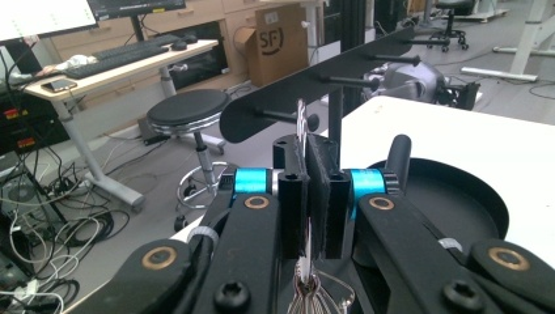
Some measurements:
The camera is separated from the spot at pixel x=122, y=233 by 1.252m.
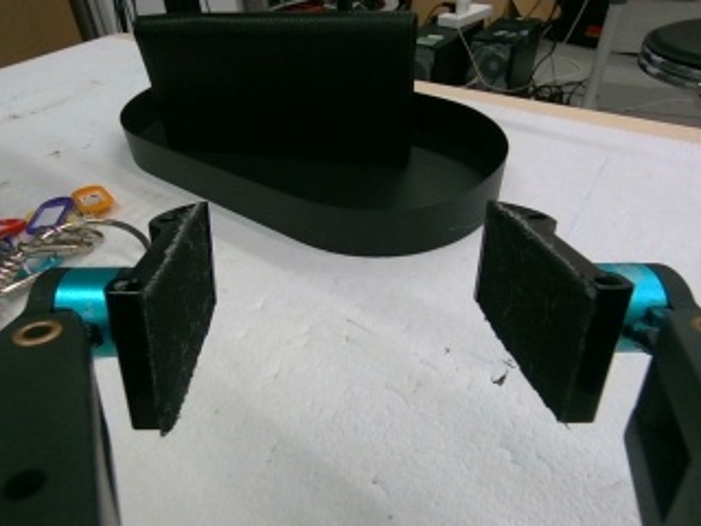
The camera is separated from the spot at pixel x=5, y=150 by 0.375m.
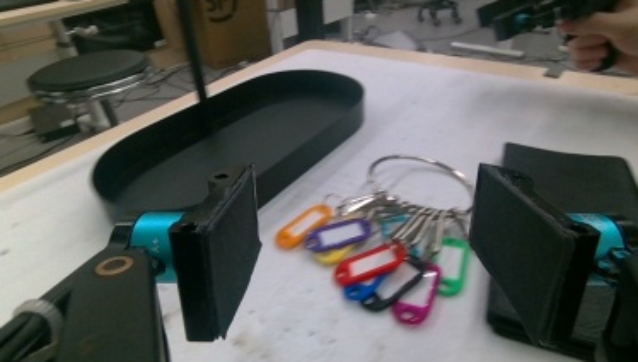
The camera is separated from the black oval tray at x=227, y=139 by 0.400m.
